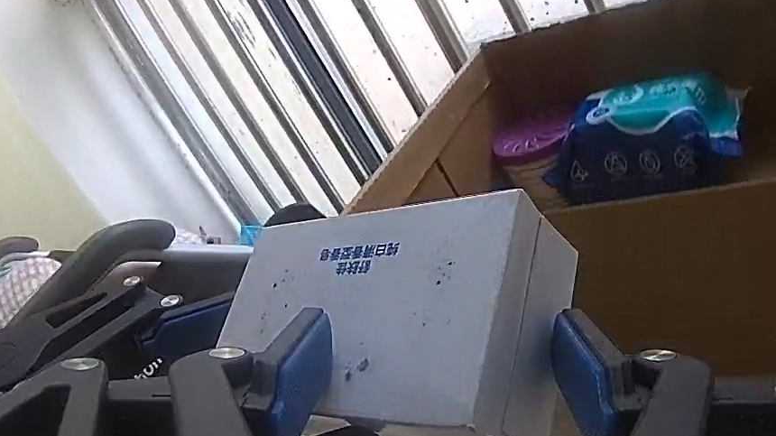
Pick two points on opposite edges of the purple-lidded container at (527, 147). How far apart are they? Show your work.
Physical size ≈ 4.3 cm
Opposite edges: (492, 154), (555, 159)
Size in pixels = √((555 − 492)² + (159 − 154)²) = 63 px
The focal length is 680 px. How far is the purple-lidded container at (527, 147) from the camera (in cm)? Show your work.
Distance = focal length × physical size / size in pixels = 680 × 4.3 / 63 = 46.4 cm
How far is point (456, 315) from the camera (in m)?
0.116
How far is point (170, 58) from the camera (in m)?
1.422
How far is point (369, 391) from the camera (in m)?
0.118
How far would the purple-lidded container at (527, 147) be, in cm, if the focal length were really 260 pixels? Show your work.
Distance = focal length × physical size / size in pixels = 260 × 4.3 / 63 = 17.7 cm
